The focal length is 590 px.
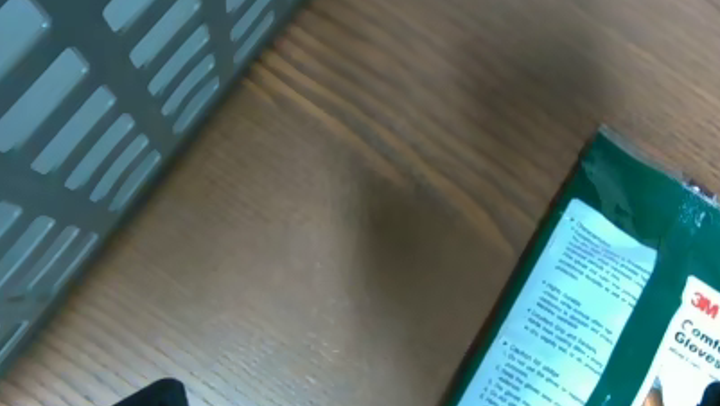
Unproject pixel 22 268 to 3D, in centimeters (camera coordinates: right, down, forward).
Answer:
(-9.9, 1.9, 18.6)

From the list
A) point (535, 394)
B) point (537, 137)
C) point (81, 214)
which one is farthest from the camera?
point (537, 137)

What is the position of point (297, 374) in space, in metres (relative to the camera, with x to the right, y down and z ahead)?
(-0.027, 0.076, 0.265)

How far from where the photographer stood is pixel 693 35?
0.313 meters

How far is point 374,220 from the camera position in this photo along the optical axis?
0.282 m

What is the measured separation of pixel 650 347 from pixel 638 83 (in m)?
0.143

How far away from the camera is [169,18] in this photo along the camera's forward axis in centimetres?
16.7

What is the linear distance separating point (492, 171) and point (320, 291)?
0.103m

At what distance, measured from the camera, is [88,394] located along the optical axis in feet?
0.856

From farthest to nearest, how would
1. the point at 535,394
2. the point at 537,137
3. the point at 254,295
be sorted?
the point at 537,137 > the point at 254,295 > the point at 535,394

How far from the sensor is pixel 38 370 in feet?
0.861

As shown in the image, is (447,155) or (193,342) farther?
(447,155)

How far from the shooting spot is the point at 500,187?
0.288 m

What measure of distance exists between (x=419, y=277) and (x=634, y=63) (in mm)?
170

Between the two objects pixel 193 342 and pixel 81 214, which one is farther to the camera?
pixel 193 342

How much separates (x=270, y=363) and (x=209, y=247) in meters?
0.060

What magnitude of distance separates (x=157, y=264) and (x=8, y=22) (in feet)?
0.563

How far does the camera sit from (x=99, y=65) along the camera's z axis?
0.496 feet

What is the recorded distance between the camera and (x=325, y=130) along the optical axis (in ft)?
0.957

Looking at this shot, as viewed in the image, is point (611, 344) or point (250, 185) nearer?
point (611, 344)

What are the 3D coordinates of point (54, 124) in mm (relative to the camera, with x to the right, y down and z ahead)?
(-72, -19, 150)

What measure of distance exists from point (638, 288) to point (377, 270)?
0.125 metres

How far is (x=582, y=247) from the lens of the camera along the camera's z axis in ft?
0.888
